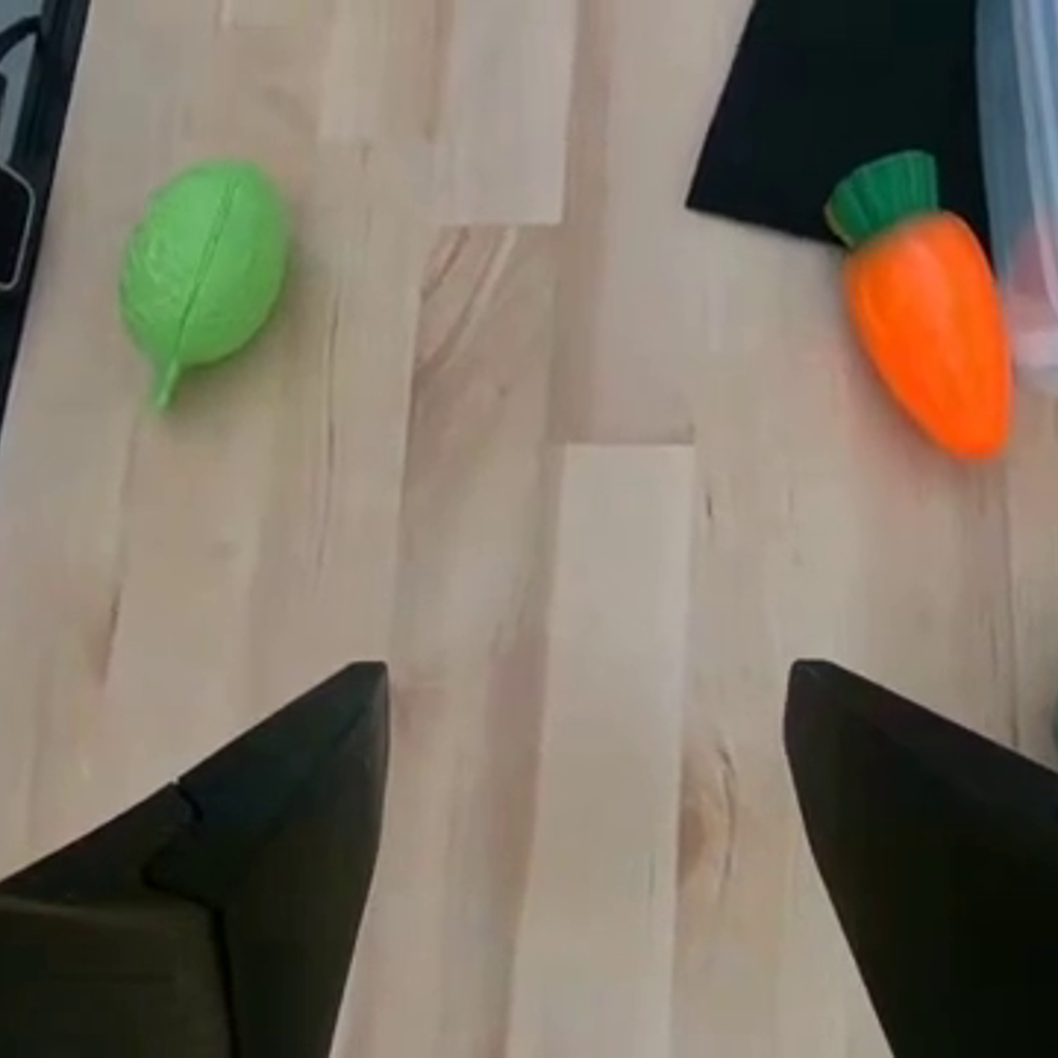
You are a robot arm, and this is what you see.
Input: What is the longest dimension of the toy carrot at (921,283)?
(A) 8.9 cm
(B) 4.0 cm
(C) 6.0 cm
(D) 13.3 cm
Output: A
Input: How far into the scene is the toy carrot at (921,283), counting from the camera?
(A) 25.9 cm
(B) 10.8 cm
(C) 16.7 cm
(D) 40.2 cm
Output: A
